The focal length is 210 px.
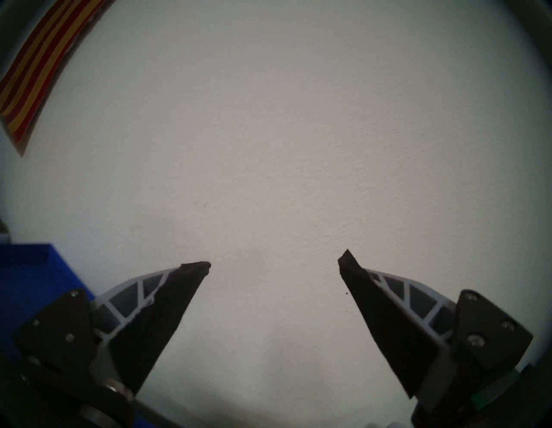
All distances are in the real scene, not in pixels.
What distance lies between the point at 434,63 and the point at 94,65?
48.4 centimetres

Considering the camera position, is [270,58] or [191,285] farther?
[270,58]

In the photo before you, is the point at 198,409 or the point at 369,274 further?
the point at 198,409

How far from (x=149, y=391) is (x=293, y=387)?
0.20 m

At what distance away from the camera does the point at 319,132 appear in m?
0.23

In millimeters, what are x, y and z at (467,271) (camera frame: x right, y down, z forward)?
(234, 74, 213)

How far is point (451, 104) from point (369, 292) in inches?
11.00

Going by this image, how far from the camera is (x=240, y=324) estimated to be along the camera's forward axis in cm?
22.9

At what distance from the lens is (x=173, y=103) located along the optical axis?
0.24m

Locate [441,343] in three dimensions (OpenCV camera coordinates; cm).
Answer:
(4.7, 3.7, 4.8)

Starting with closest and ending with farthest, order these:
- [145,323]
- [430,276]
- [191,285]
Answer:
[145,323] → [191,285] → [430,276]

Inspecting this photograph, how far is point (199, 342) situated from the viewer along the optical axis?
23.2cm

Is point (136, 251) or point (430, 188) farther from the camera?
point (136, 251)

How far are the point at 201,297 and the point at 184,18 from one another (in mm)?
369

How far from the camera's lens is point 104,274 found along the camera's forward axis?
242 millimetres

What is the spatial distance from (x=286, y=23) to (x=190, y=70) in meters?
0.13

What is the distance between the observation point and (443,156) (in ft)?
0.71

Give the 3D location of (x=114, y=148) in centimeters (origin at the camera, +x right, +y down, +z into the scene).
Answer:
(-20.3, -7.8, 24.4)

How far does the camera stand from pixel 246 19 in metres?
0.23

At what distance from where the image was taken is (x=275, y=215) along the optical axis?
0.23 meters

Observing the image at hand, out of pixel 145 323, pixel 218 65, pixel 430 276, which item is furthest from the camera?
pixel 218 65

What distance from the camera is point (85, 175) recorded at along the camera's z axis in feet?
0.81

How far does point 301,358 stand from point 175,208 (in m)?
0.23
